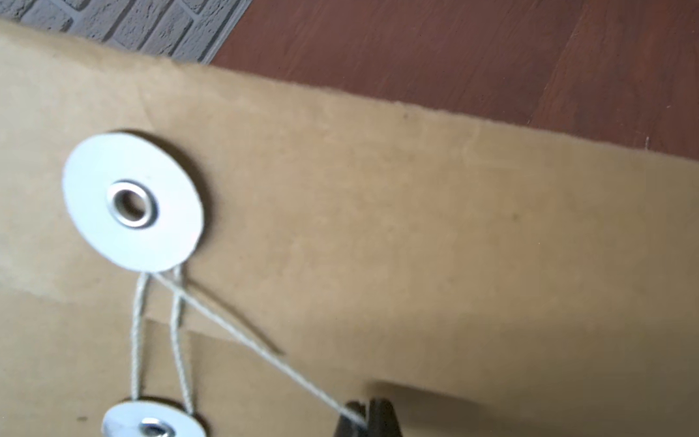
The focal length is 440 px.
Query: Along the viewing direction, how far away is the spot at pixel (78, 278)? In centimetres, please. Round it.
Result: 9
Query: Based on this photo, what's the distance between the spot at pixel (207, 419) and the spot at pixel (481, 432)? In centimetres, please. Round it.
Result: 6
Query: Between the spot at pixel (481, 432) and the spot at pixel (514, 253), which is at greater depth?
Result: spot at pixel (481, 432)
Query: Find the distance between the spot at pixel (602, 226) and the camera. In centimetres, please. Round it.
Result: 6
